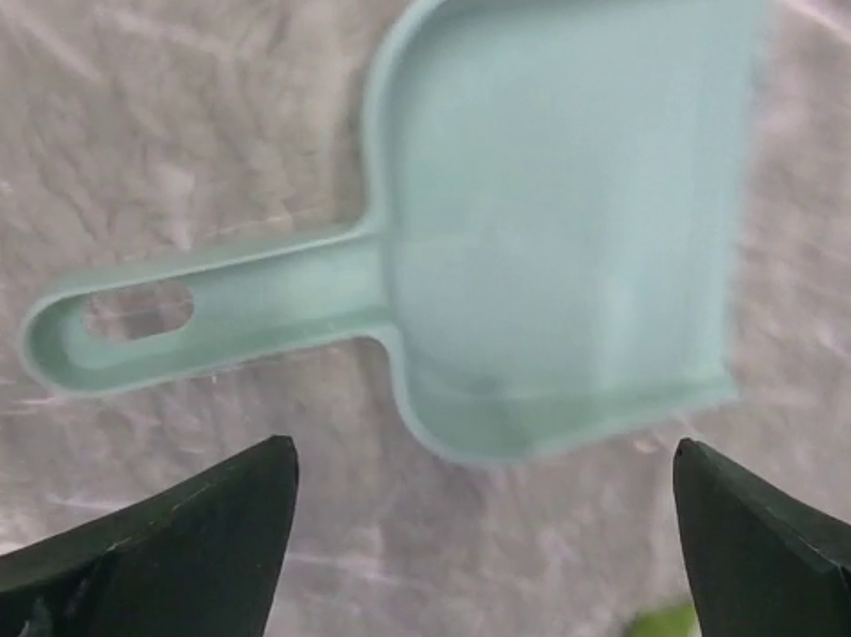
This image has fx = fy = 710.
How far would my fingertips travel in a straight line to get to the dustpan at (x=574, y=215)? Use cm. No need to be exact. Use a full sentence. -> The distance from the fingertips to the dustpan at (x=574, y=215) is 10 cm.
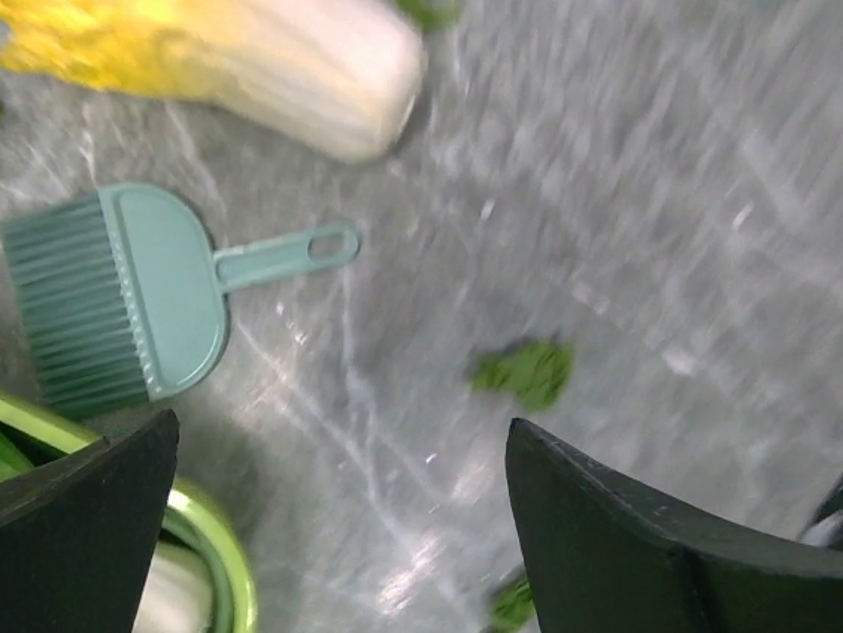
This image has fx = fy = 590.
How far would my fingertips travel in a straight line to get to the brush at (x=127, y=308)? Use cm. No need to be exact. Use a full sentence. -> The distance from the fingertips to the brush at (x=127, y=308) is 22 cm.
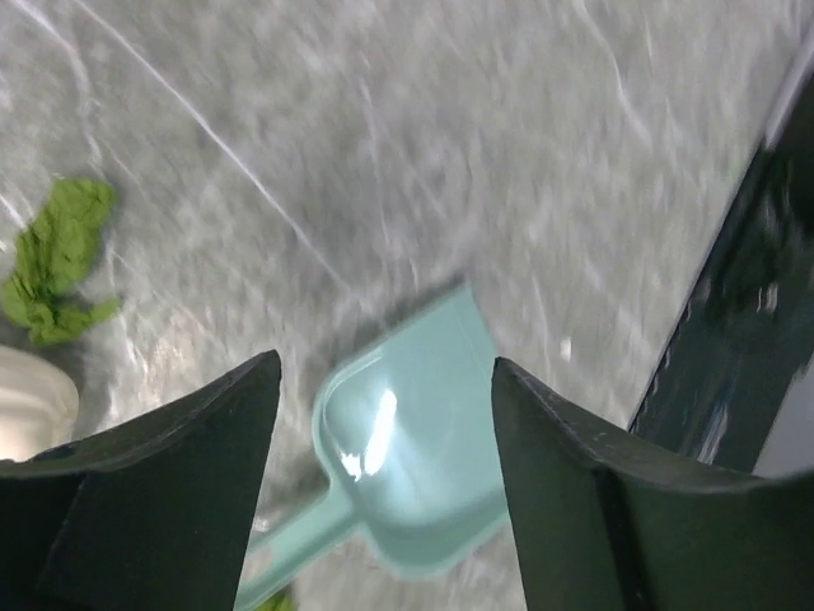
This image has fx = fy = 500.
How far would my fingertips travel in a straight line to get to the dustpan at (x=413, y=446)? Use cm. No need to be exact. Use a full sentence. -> The distance from the fingertips to the dustpan at (x=413, y=446) is 17 cm.
